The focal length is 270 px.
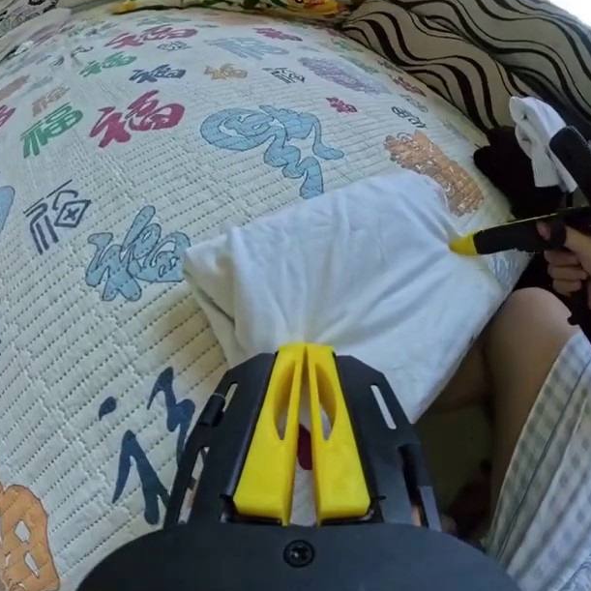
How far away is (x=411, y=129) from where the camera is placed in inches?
13.15

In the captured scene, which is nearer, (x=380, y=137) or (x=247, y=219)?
(x=247, y=219)

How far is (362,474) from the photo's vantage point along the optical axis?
5.9cm

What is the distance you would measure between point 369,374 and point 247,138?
0.229 meters

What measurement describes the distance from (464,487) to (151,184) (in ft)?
2.875

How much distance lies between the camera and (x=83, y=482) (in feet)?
0.316

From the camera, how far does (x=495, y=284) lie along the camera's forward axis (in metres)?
0.236

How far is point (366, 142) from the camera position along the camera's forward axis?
0.905 feet

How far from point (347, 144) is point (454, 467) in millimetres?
753

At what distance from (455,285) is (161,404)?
235 millimetres

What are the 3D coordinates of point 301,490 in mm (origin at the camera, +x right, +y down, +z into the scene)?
(2, 108, 125)

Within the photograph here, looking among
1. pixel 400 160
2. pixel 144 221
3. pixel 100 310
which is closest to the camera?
pixel 100 310

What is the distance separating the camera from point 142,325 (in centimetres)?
14.2

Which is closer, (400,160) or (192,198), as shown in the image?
(192,198)

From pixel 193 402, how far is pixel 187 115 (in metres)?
0.258

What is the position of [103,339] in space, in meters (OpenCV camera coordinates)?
(-0.112, 0.021, 0.133)

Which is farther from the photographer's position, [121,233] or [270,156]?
[270,156]

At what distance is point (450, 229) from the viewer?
0.758 ft

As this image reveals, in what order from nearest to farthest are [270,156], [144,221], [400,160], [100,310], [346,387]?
[346,387] → [100,310] → [144,221] → [270,156] → [400,160]

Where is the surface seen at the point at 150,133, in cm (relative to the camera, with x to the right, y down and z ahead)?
(-13.0, -15.0, 20.5)

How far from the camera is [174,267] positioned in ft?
0.528

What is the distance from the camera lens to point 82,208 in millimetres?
161

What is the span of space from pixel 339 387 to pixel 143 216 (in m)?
0.169
